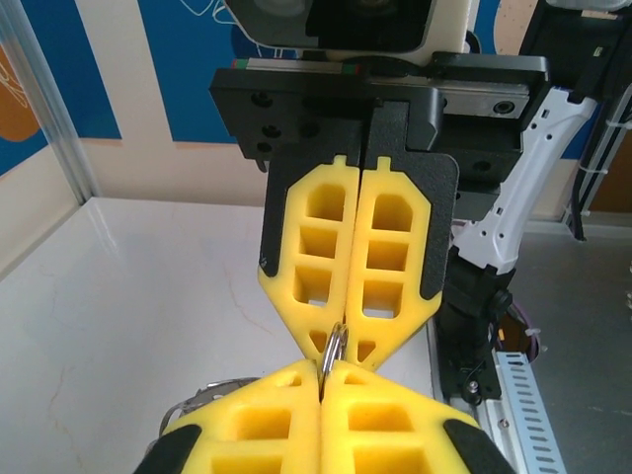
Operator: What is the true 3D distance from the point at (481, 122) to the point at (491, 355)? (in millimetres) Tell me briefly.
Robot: The point at (491, 355) lies at a distance from the point at (481, 122) of about 460 millimetres.
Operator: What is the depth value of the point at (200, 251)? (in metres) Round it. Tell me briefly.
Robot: The point at (200, 251) is at a depth of 0.71 metres.
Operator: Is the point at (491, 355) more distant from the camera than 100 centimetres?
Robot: no
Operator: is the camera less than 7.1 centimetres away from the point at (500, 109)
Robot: no
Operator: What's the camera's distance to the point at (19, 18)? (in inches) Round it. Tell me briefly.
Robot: The point at (19, 18) has a depth from the camera of 26 inches.
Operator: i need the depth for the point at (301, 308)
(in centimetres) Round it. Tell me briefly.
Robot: The estimated depth of the point at (301, 308) from the camera is 11 centimetres.
